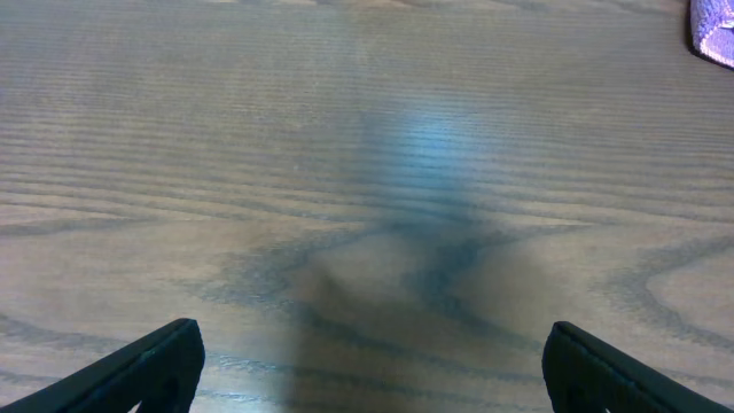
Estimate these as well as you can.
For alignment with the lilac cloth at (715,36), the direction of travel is right.
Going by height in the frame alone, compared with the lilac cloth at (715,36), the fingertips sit lower.
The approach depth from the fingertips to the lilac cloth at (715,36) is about 23.1 centimeters.
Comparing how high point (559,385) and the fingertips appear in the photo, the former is lower.
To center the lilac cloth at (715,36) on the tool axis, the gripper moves 25.5 centimeters to the right and 6.5 centimeters up.
